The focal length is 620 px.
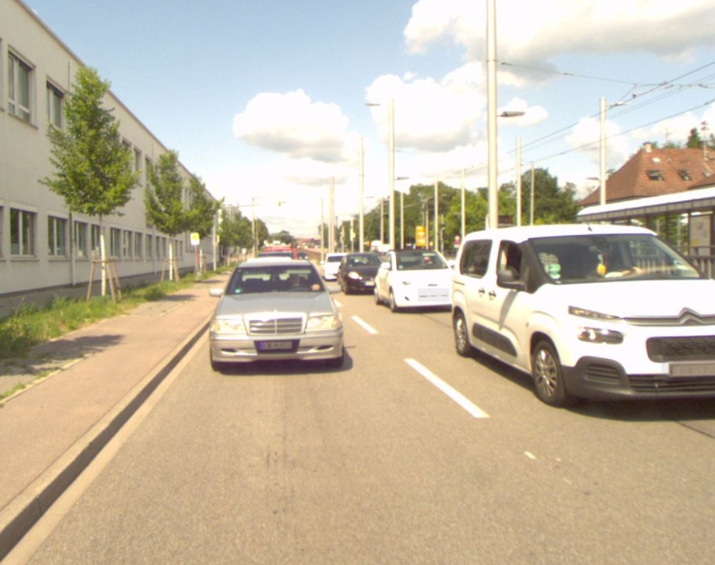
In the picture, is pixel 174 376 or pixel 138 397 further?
pixel 174 376

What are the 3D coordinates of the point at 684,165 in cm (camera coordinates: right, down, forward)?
(2925, -1082, 6126)

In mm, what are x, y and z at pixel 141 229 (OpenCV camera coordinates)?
(-13613, -3289, 36822)

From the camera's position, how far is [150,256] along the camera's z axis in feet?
133

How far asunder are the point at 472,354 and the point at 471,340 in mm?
272

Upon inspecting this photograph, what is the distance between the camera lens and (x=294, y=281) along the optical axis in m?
9.24

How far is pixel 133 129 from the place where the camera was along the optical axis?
3482 cm

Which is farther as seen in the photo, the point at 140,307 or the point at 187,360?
the point at 140,307

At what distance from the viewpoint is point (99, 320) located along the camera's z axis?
42.1 feet

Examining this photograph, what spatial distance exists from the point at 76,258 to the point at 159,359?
17.7 m

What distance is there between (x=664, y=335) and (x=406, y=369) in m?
3.65

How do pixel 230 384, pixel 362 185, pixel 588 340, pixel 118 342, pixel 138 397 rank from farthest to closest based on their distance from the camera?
1. pixel 362 185
2. pixel 118 342
3. pixel 230 384
4. pixel 138 397
5. pixel 588 340

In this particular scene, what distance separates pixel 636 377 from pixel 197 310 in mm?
12957

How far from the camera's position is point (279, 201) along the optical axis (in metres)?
50.7

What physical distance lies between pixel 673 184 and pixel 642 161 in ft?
12.3

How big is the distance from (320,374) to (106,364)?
3020 mm

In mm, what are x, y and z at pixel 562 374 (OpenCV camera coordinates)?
(1749, 808, 5782)

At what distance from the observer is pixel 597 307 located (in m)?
5.94

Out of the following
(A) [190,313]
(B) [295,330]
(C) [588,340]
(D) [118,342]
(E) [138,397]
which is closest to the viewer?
(C) [588,340]

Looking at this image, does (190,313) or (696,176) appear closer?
(190,313)

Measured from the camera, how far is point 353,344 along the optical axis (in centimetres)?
1098

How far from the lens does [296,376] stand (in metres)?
8.13

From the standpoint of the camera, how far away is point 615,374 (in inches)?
214
